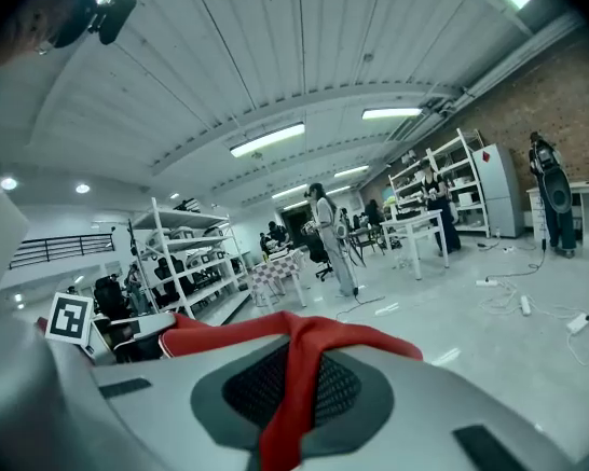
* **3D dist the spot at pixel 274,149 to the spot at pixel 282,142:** 0.25 metres.
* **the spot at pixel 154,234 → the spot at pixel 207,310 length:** 1.68 metres.
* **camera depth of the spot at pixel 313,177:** 5.01 metres.
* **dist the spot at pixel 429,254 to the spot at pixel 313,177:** 3.86 metres.
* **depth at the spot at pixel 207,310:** 2.59 metres.
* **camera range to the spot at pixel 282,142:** 3.15 metres.
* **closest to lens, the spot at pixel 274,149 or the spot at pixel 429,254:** The spot at pixel 429,254.
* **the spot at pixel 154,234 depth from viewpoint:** 1.71 metres.
